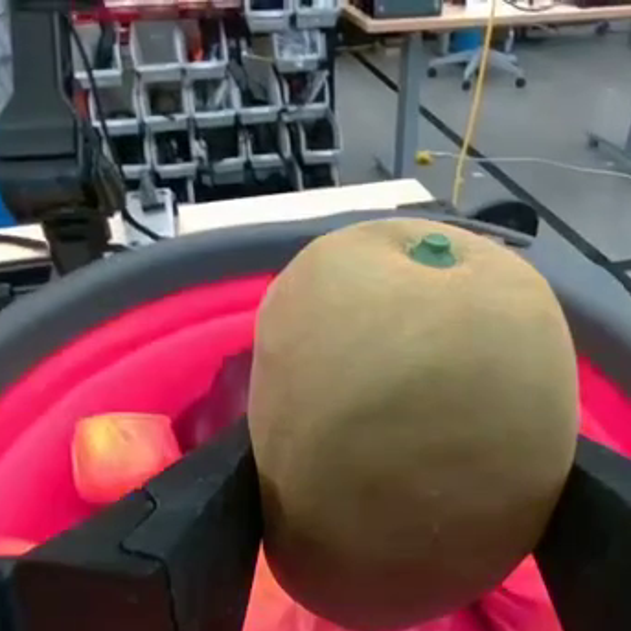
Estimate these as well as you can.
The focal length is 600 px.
Jaw opening for the brown-green oval fruit? No need to be exact. Tell me briefly.

Looks like 4 cm.

Distance of the brown-green oval fruit from the lens? No need to be exact. Tell me briefly.

About 7 cm.

